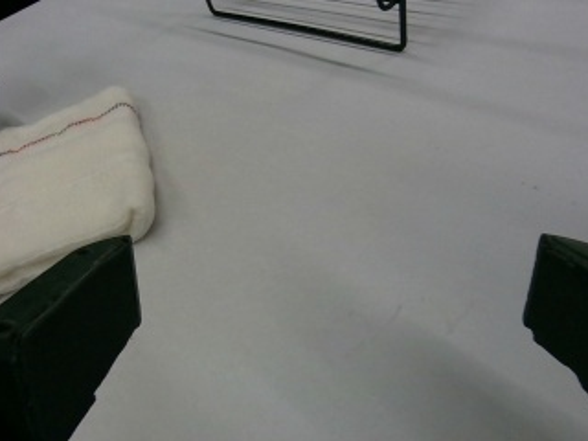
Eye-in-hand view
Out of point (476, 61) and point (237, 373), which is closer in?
In the comparison between point (476, 61) and point (237, 373), the closer to the camera is point (237, 373).
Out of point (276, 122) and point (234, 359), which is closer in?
In the comparison between point (276, 122) and point (234, 359), the closer to the camera is point (234, 359).
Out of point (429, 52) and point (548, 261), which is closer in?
In the comparison between point (429, 52) and point (548, 261), the closer to the camera is point (548, 261).
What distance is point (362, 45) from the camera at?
The distance between the lens and point (362, 45) is 271 mm.
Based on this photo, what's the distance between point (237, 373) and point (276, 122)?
The segment joining point (237, 373) and point (276, 122) has a length of 147 mm.
